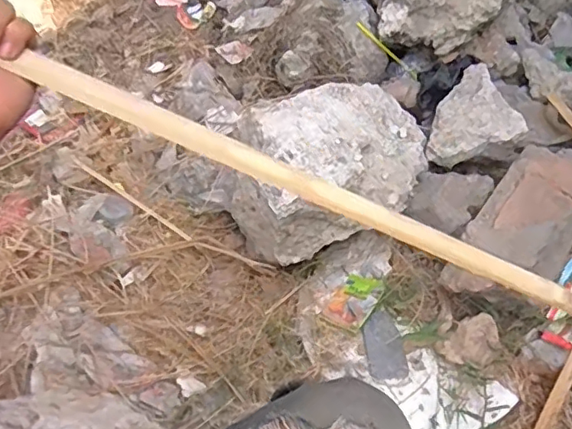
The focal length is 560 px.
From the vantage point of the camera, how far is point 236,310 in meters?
0.912

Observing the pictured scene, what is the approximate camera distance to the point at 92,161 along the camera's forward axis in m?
1.040

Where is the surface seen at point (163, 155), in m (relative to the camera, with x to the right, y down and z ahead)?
(-0.225, -0.108, 1.052)

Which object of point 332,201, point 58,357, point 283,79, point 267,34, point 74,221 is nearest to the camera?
point 332,201

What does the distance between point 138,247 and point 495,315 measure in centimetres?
59.2

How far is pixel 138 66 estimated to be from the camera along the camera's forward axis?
1221mm

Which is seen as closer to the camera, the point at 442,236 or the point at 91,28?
the point at 442,236

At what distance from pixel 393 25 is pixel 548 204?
0.467 m

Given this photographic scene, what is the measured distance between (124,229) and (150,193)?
0.265ft

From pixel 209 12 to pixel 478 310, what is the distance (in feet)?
2.965

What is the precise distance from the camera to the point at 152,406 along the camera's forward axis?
824 millimetres

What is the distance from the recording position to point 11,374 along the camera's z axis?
83.3cm

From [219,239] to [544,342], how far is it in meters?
0.552

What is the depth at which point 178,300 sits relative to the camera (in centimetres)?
92.8

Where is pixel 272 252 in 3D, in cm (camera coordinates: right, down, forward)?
(-2.0, 5.9, 86.6)

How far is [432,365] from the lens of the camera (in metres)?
0.853

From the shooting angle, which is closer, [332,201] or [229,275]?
[332,201]

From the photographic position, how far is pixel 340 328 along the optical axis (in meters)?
0.877

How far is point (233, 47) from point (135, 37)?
21.2 cm

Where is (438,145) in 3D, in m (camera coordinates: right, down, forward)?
(0.269, -0.121, 0.971)

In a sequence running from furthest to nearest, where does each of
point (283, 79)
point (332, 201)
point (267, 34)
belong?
point (267, 34), point (283, 79), point (332, 201)

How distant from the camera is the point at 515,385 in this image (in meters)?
0.824

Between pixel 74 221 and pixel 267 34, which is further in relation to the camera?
pixel 267 34
